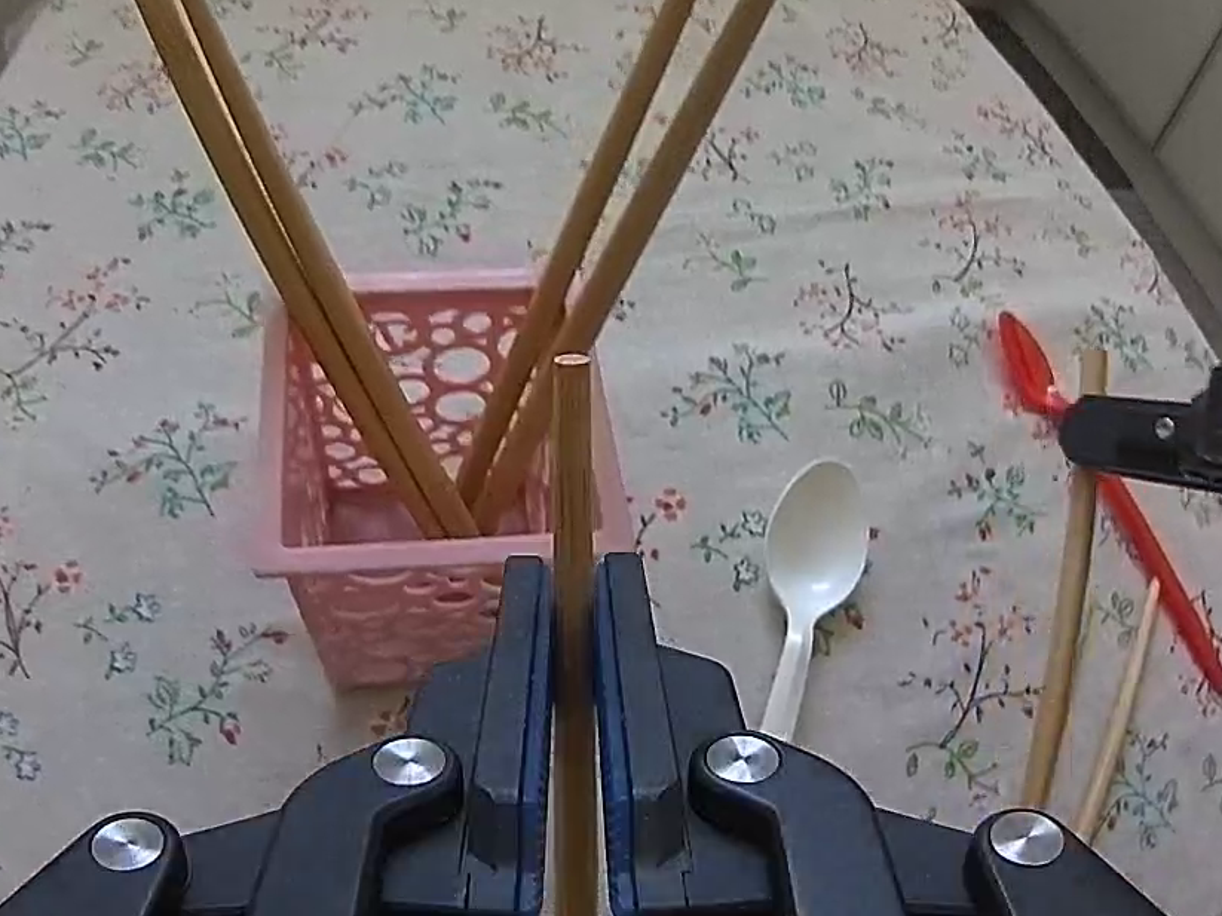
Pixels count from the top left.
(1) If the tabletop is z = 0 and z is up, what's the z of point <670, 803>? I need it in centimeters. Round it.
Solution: 19 centimetres
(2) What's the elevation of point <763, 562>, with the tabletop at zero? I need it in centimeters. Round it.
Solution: 0 centimetres
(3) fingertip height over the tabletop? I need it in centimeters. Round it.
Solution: 15 centimetres
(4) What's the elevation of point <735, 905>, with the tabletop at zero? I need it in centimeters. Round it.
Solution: 19 centimetres
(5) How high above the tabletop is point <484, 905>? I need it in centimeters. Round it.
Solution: 19 centimetres
